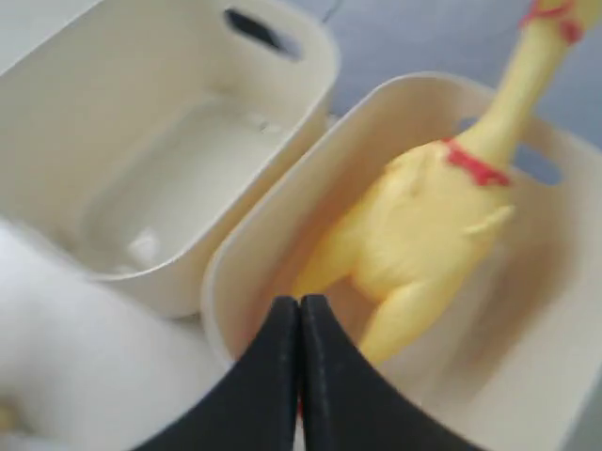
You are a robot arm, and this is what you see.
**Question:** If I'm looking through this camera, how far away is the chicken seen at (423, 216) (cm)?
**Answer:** 29.6 cm.

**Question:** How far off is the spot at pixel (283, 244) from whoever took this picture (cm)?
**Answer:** 29.4 cm.

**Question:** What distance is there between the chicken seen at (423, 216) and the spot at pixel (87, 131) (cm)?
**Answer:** 27.0 cm.

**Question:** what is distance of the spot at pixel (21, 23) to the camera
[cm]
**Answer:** 55.3 cm.

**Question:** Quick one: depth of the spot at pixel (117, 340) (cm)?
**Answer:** 37.9 cm.

